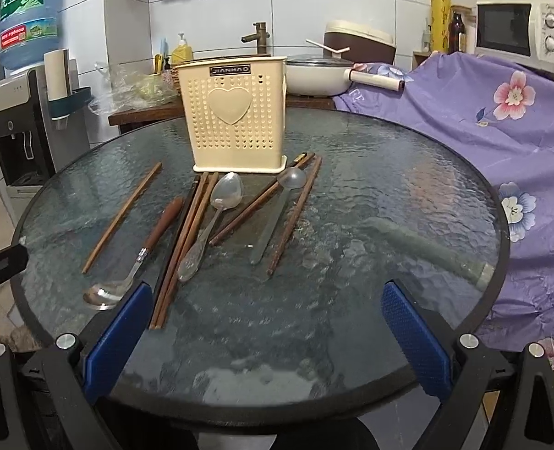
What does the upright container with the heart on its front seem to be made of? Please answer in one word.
Plastic
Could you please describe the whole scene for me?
A round, dark-rimmed table holds a cream perforated holder with chopsticks, spoons and a ladle spread in front of it. Behind it is a kitchen area with a tap and a large lidded pan, and a purple floral cloth hangs on the right. Two blue-padded gripper fingers reach in from the bottom of the view.
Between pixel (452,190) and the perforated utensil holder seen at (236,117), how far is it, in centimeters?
31.5 cm
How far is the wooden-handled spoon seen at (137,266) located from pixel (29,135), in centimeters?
88.9 cm
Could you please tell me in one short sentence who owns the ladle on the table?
Sorry, I can't tell who owns the ladle from the photo.
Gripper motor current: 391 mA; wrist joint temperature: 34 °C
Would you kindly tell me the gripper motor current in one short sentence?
The gripper motor current is 391 mA.
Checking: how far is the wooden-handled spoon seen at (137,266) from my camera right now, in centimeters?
22.7 cm
